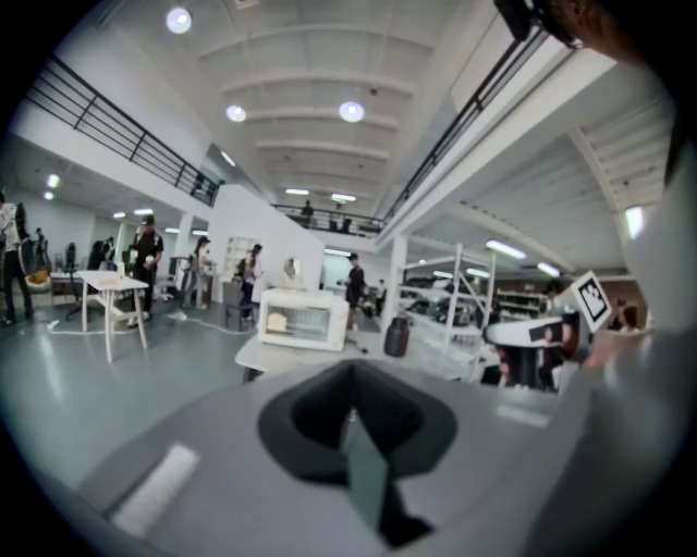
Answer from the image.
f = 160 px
Operator: Work out whether the toaster oven or the surface at (313, 145) is the more distant one.
Robot: Between the surface at (313, 145) and the toaster oven, the one that lies farther from the camera is the surface at (313, 145).
Operator: How far back from the lens is the surface at (486, 312)? [feet]
Robot: Looking through the camera, the surface at (486, 312) is about 5.3 feet away.
